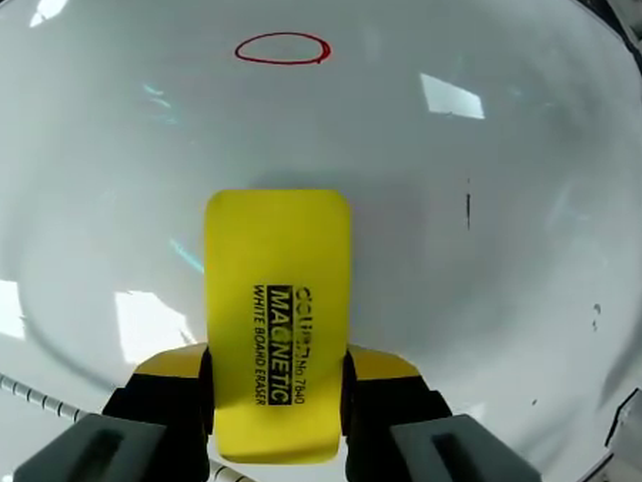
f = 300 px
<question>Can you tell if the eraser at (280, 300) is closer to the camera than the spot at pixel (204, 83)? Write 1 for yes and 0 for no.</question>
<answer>1</answer>
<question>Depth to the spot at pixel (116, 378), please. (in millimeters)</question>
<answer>114 mm</answer>
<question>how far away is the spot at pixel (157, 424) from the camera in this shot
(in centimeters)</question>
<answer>5.3 cm</answer>
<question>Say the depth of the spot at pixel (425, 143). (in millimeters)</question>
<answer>132 mm</answer>
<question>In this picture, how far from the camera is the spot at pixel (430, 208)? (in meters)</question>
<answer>0.132 m</answer>
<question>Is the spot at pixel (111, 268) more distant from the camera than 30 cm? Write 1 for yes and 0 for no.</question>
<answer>0</answer>
